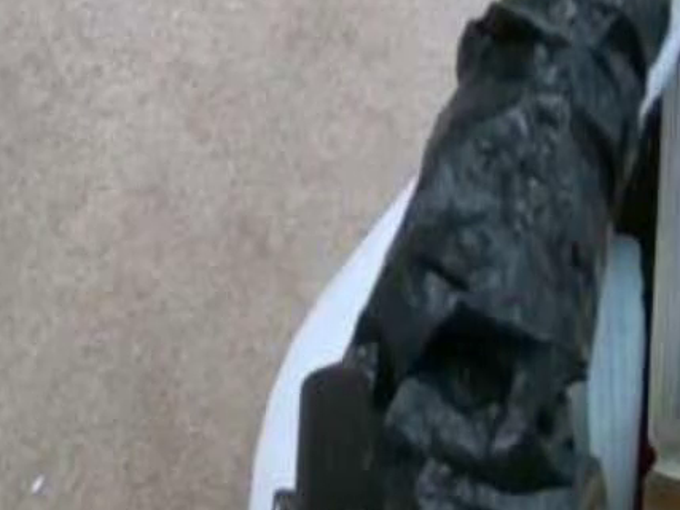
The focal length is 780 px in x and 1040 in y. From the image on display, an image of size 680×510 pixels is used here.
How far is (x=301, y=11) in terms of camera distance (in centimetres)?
64.7

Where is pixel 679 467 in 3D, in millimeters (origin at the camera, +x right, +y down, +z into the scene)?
(64, 30, 145)

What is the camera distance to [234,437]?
1.532 ft

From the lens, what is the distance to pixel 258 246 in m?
0.534

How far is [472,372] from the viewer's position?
0.101 m

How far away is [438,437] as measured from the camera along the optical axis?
0.097 meters

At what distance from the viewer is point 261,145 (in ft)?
1.876

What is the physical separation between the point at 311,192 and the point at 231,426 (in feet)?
0.518

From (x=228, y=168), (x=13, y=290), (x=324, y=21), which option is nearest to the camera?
(x=13, y=290)

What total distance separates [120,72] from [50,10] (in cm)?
5.8

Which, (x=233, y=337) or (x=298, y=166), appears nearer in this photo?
(x=233, y=337)

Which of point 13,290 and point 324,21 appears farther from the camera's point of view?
point 324,21

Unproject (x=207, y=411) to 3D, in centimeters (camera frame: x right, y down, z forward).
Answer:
(-8.0, 7.1, 46.8)

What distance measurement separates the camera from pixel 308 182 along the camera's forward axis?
57.3 centimetres

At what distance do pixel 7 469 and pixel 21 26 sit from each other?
0.240 metres

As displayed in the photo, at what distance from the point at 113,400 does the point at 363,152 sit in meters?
0.249

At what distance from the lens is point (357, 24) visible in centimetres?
66.5

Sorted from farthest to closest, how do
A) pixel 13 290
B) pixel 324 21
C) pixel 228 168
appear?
pixel 324 21, pixel 228 168, pixel 13 290

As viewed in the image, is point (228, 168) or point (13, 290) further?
point (228, 168)

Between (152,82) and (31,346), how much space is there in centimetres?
17.8

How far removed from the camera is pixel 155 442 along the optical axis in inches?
17.65

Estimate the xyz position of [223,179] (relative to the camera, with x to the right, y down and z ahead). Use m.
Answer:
(-0.080, -0.039, 0.546)

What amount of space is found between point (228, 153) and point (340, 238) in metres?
0.090
